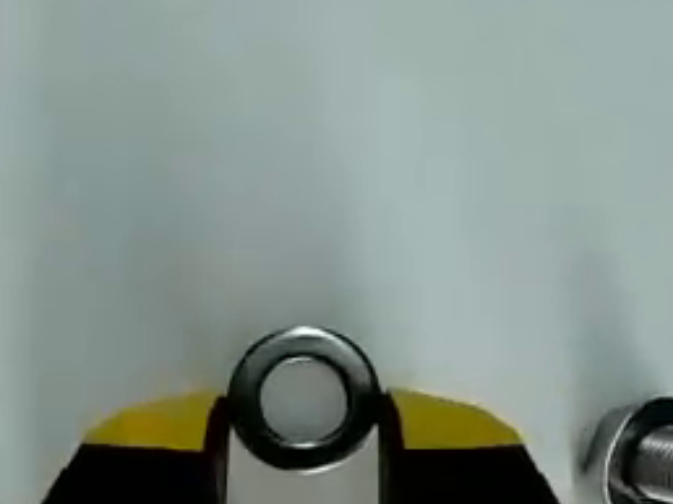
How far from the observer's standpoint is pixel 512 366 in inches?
5.47

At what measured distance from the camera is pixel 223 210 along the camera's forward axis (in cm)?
13.9

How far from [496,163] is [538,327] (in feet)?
0.153

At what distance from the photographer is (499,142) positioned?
15.0 cm

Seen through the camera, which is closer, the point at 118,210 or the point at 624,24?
the point at 118,210

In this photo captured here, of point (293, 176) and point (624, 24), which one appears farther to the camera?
point (624, 24)

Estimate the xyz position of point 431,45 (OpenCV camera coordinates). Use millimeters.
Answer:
(29, -60, 154)

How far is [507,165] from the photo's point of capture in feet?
0.489

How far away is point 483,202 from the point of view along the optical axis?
14.6 cm

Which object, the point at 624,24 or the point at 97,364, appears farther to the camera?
the point at 624,24

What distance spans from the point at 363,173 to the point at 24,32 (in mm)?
115

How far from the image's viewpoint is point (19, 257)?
132mm

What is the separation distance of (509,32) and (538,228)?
6.3 centimetres

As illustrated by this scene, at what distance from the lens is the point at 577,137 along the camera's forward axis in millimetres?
153

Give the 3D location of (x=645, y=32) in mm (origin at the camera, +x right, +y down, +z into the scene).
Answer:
(113, -72, 164)

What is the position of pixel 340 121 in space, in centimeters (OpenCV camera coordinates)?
(0.1, -3.5, 14.7)

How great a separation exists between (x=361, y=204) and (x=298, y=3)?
0.065 metres

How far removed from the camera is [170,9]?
0.489 ft

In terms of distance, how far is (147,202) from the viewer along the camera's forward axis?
13.8cm

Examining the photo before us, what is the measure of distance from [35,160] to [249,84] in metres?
0.065

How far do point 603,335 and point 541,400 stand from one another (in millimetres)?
26
